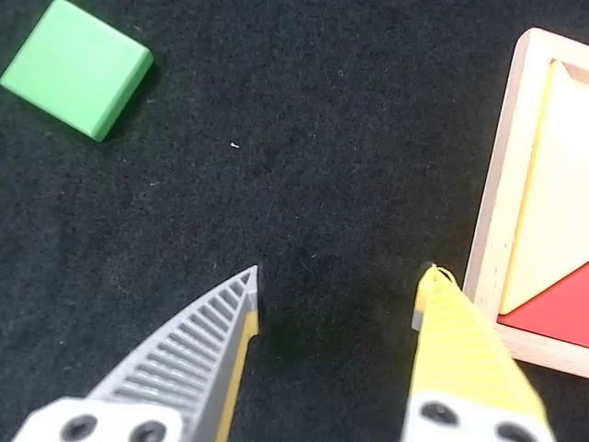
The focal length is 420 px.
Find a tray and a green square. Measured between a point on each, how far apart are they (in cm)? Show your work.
Tray: at (497, 231), depth ≈ 15.0 cm
Green square: at (78, 67), depth ≈ 14.1 cm
Offset across the image ≈ 15.5 cm
Depth offset = 15.0 - 14.1 = 0.9 cm
Straight-line distance = √(offset across the image² + depth offset²) = √(15.5² + 0.9²) = 15.5 cm
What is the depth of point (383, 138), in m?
0.16
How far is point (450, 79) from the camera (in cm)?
16.1
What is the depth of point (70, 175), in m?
0.14
